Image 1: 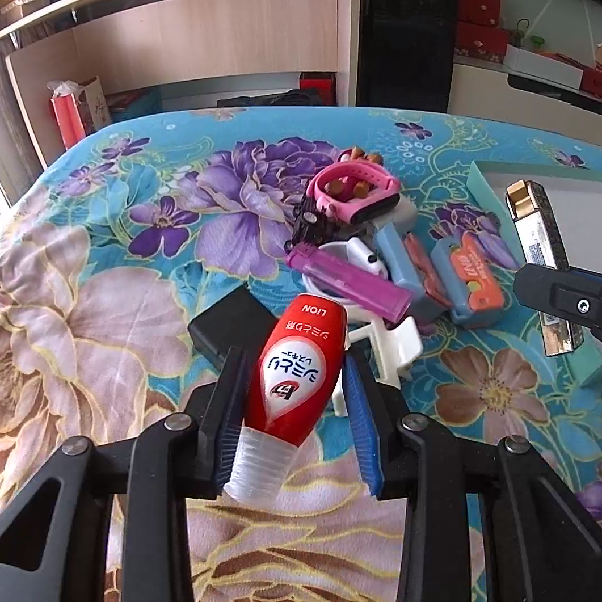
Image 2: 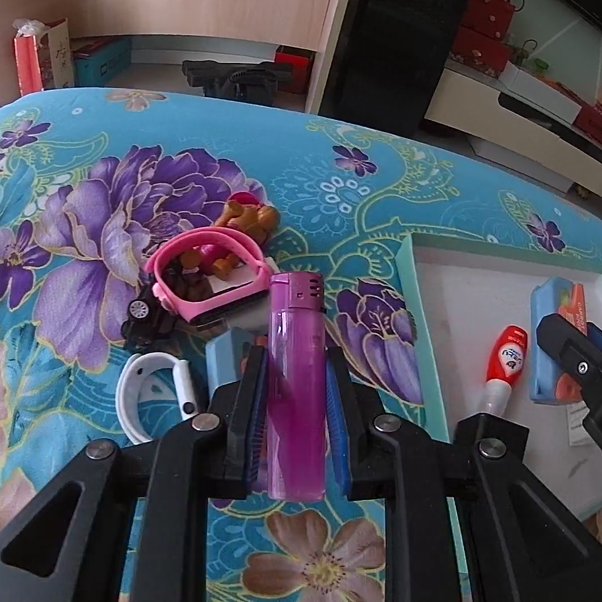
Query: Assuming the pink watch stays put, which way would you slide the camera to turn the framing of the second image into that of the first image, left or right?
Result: left
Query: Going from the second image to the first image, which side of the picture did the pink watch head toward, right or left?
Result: right
